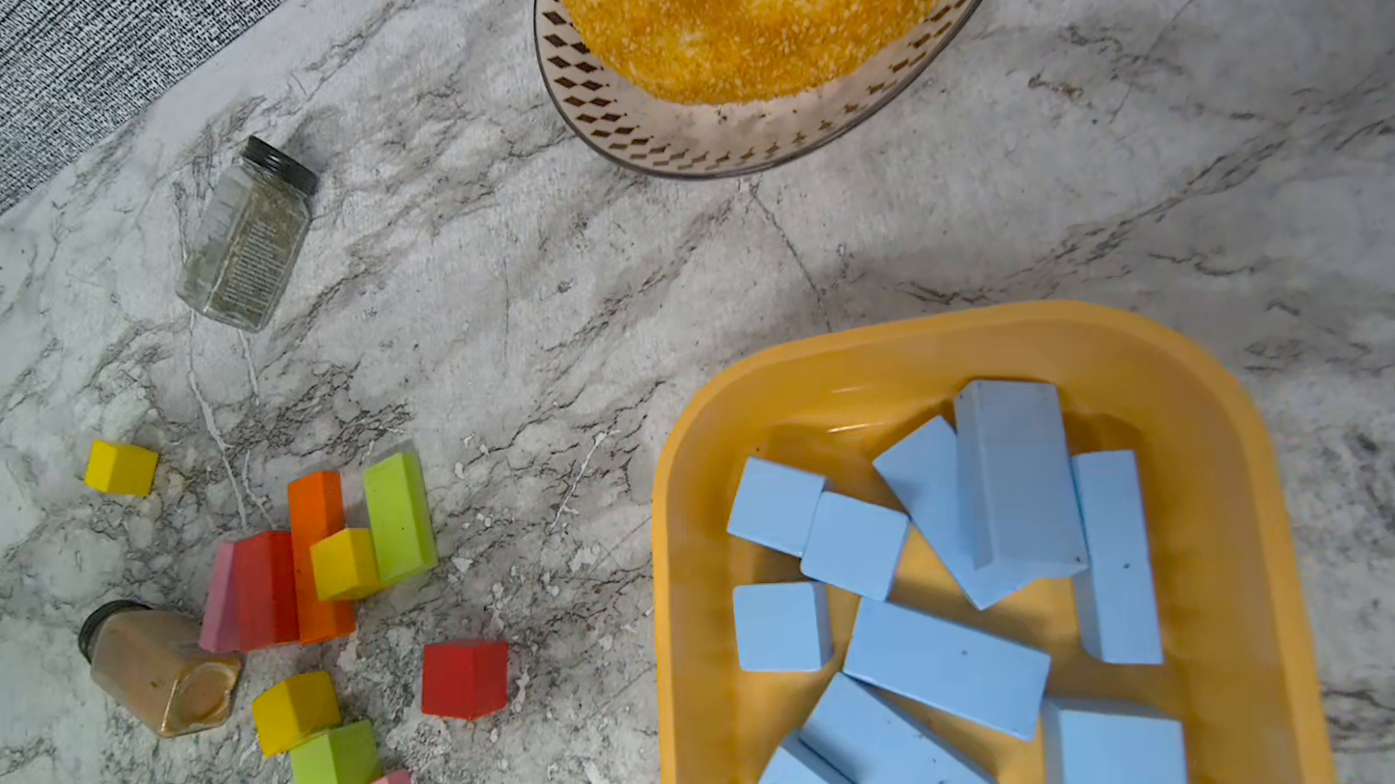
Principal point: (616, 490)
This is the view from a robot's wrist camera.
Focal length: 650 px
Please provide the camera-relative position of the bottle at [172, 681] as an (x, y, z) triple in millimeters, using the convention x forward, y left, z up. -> [373, 249, -112]
